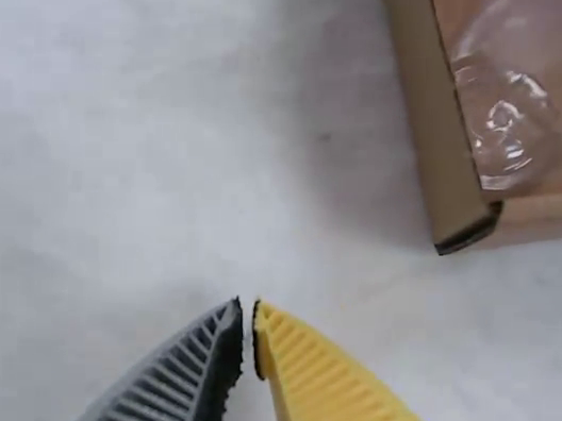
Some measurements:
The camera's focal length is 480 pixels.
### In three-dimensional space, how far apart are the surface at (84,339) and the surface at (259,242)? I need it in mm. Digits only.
62

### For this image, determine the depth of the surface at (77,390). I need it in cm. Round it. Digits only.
14

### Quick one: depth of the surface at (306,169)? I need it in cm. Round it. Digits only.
15

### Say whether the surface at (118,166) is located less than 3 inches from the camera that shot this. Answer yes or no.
no

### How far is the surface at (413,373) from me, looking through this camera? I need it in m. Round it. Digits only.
0.14

